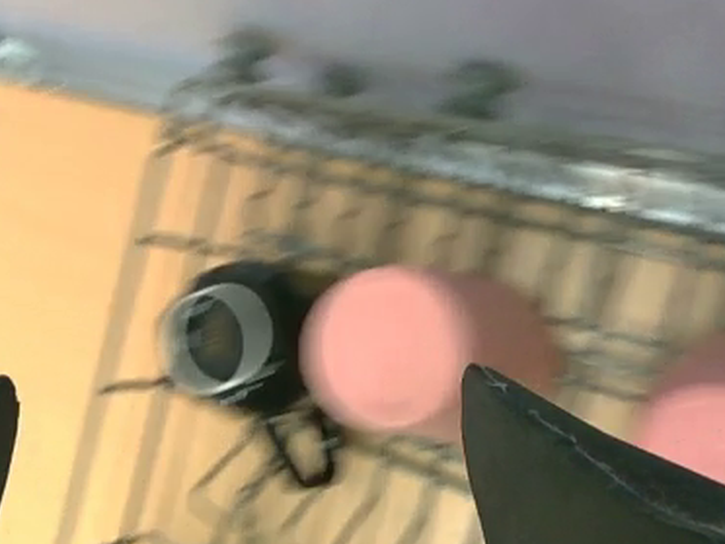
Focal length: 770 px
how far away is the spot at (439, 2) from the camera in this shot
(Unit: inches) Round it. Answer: 11 in or so.
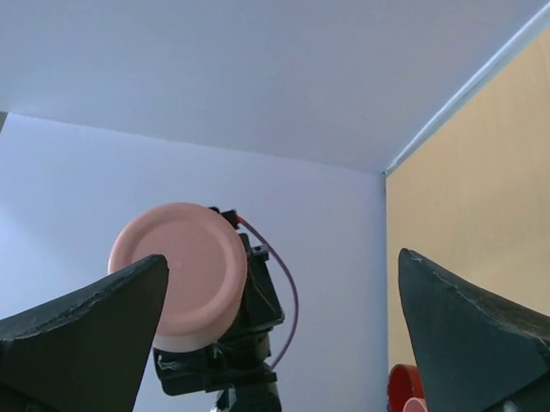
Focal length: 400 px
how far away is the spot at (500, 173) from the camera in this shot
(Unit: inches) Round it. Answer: 23 in or so.
